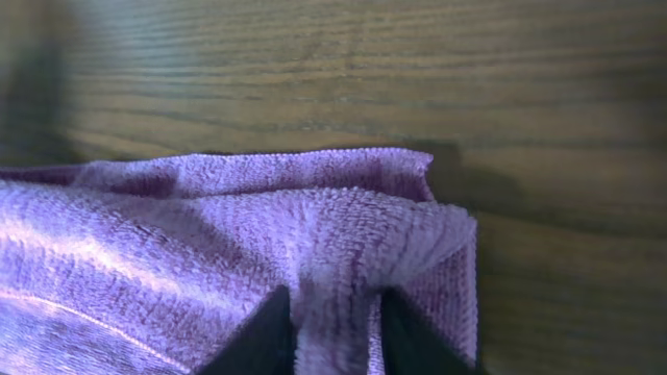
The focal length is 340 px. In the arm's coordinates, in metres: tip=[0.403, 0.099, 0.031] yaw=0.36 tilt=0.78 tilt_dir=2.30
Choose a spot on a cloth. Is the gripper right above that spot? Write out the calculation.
Cloth: at (151, 245)
Going straight down, the gripper lands at: (329, 309)
Offset right in the picture ≈ -0.089 m
Offset up in the picture ≈ 0.023 m
Picture right, in the arm's axes = (cos(yaw), sin(yaw)) = (cos(0.36), sin(0.36)) = (0.936, 0.352)
Picture up, in the arm's axes = (-sin(yaw), cos(yaw)) = (-0.352, 0.936)
Move = offset right · picture right + offset up · picture up = -0.089 · (0.936, 0.352) + 0.023 · (-0.352, 0.936) = (-0.091, -0.010) m
Goal = tip + move = (0.403, 0.099) + (-0.091, -0.010) = (0.312, 0.089) m
Length of the move = √((-0.091)² + (-0.010)²) = 0.092 m
Lined up (within 0.02 m)? 0.092 ≥ 0.02, so no
